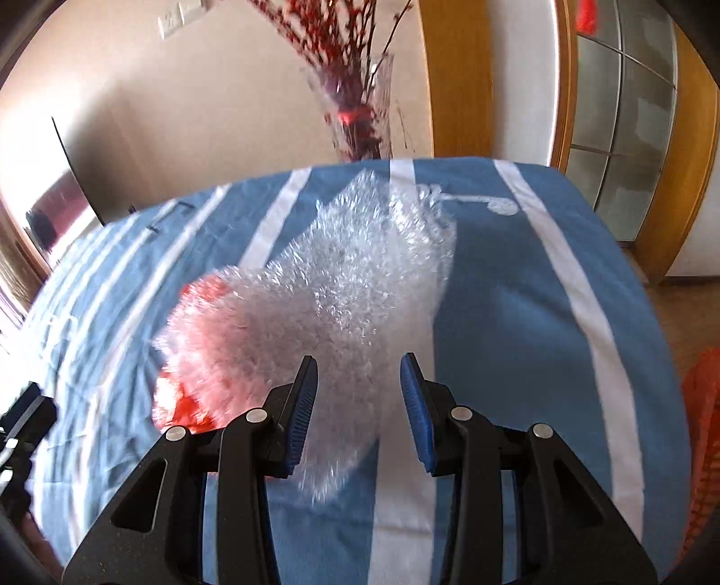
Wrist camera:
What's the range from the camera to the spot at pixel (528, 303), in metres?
0.158
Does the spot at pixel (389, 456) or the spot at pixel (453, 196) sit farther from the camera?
spot at pixel (453, 196)
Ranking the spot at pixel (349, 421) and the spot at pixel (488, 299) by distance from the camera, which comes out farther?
spot at pixel (488, 299)
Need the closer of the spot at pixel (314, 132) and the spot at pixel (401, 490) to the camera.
spot at pixel (401, 490)
